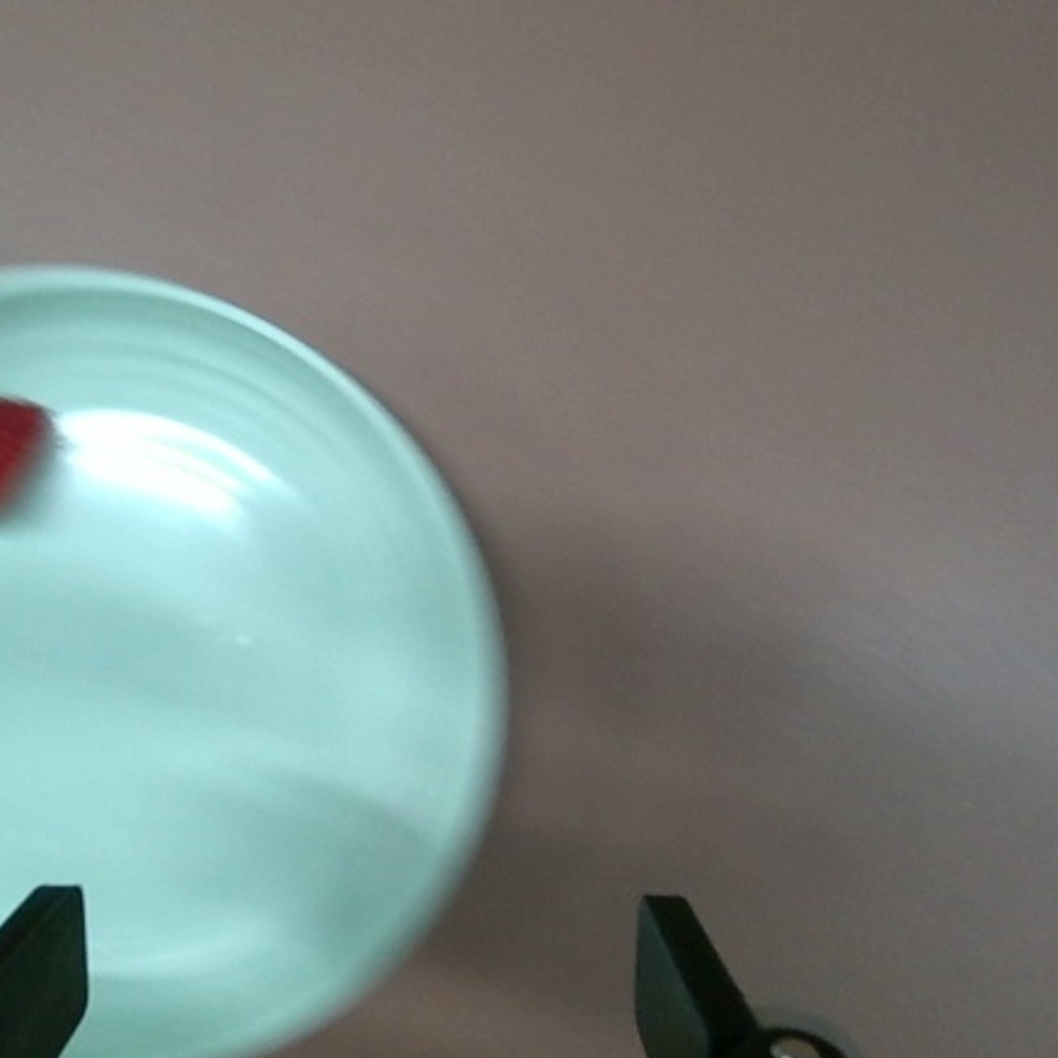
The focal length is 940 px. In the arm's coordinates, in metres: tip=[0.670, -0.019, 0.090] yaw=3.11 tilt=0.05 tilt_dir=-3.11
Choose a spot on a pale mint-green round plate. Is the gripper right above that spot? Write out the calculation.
Pale mint-green round plate: pixel (269, 969)
Going straight down, the gripper lands at: (368, 805)
Error right in the picture ≈ -0.027 m
Error up in the picture ≈ -0.042 m
Picture right, in the arm's axes = (cos(yaw), sin(yaw)) = (cos(3.11), sin(3.11)) = (-1.000, 0.032)
Picture up, in the arm's axes = (-sin(yaw), cos(yaw)) = (-0.032, -1.000)
Move = error right × picture right + error up × picture up = -0.027 × (-1.000, 0.032) + (-0.042) × (-0.032, -1.000) = (0.028, 0.041) m
New position = tip + move = (0.670, -0.019) + (0.028, 0.041) = (0.698, 0.022) m
Distance to move = √(0.028² + 0.041²) = 0.050 m
Lined up (within 0.02 m)? 0.050 ≥ 0.02, so no
